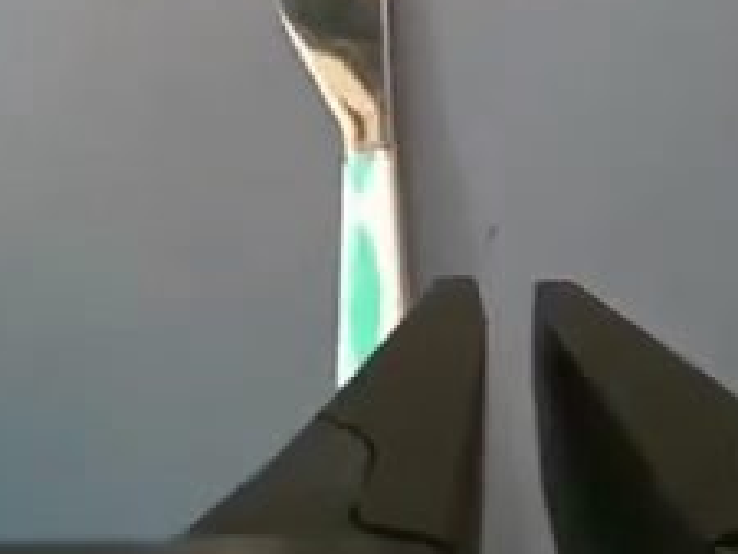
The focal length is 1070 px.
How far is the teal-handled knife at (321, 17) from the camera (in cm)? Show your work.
Real size: about 1.6 cm
Edge pixels: (284, 20), (386, 13)
Size in pixels = sqrt((386 - 284)^2 + (20 - 13)^2) = 102 px
Depth = focal length * real size / size in pixels = 1070 * 1.6 / 102 = 16.8 cm
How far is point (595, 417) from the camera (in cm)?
7.8
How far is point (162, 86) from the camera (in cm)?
16.3
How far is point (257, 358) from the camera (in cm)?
13.9
